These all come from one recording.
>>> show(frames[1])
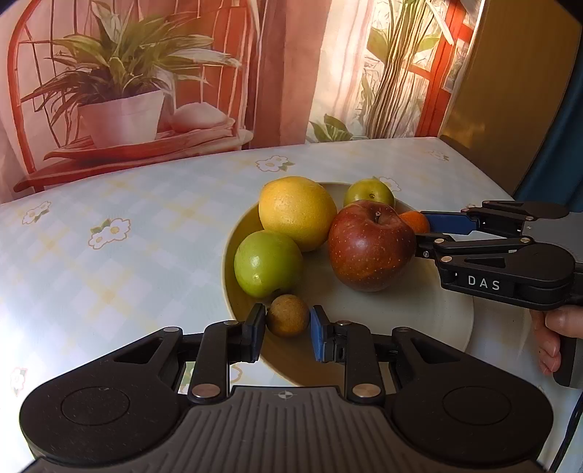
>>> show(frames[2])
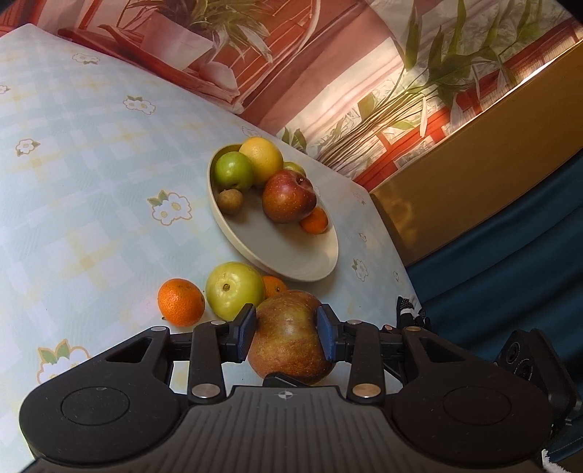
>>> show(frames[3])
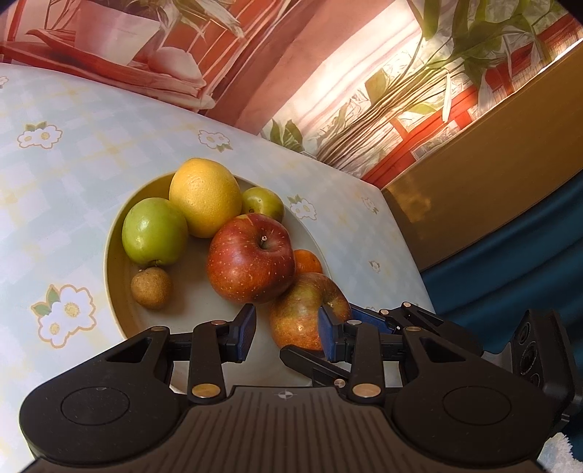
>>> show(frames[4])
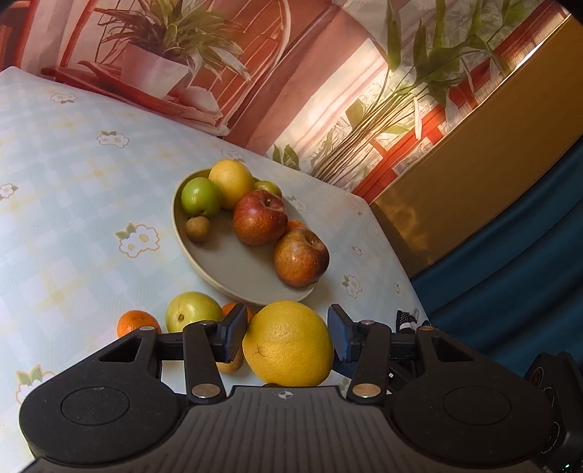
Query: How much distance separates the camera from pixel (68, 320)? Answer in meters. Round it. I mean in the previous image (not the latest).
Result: About 0.12 meters.
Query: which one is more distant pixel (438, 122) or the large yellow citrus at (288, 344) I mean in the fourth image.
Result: Pixel (438, 122) is farther.
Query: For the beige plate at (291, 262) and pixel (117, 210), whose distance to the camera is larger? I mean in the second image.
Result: The beige plate at (291, 262).
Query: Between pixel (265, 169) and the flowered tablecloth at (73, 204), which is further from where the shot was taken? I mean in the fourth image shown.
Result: Probably pixel (265, 169).
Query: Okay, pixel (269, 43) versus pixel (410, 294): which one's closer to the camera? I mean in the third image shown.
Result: Pixel (269, 43) is nearer.
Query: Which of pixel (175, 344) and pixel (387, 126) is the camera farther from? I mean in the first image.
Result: Pixel (387, 126) is the farther one.
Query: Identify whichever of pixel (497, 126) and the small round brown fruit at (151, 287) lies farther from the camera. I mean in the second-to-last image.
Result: My answer is pixel (497, 126).
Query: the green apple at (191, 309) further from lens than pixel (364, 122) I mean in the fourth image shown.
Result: no
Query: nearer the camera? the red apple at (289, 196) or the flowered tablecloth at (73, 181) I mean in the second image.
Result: the flowered tablecloth
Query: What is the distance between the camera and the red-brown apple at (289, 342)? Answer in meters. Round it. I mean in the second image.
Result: About 0.14 meters.
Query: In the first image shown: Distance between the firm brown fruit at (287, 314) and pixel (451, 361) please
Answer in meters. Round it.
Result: About 0.10 meters, straight-line.
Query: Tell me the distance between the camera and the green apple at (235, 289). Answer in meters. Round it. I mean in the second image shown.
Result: Estimated at 0.20 meters.
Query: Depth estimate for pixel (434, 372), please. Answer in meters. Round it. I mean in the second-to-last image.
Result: Depth: 0.06 meters.
